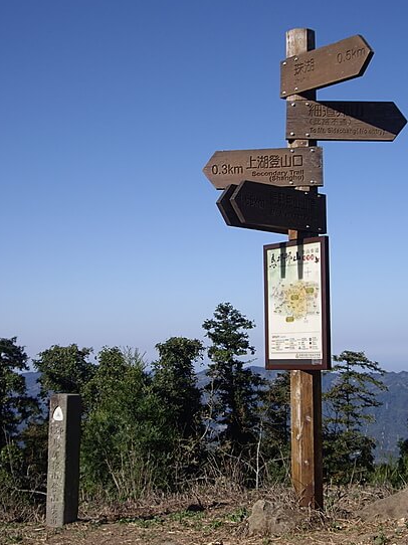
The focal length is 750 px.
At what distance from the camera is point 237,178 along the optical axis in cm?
683

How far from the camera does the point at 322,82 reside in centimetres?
653

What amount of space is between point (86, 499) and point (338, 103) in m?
5.54

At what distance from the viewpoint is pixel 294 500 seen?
243 inches

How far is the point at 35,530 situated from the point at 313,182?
4154 mm

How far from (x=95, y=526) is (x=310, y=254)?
323 centimetres

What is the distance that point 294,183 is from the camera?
6.60 metres

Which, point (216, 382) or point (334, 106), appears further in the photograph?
point (216, 382)

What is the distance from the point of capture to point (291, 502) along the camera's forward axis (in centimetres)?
614

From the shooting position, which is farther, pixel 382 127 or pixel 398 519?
pixel 382 127

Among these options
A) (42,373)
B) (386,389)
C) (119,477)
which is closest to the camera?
(119,477)

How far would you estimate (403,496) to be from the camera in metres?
5.91

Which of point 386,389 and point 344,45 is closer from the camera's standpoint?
point 344,45

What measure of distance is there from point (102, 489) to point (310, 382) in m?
4.76

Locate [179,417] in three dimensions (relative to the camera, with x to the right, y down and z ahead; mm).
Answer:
(-587, 3467, 17877)

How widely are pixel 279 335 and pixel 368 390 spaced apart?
16.5 m

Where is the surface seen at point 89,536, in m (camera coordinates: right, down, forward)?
(-1.00, 2.32, 6.60)

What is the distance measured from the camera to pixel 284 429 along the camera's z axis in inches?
606

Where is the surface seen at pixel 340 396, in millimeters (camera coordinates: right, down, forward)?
(3991, 3636, 21859)

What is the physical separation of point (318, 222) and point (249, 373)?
16361 mm

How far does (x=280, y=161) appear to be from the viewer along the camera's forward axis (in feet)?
21.9

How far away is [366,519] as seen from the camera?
5.89m

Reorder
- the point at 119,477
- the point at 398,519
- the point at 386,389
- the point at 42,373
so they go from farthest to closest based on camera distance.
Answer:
the point at 42,373 > the point at 386,389 > the point at 119,477 > the point at 398,519
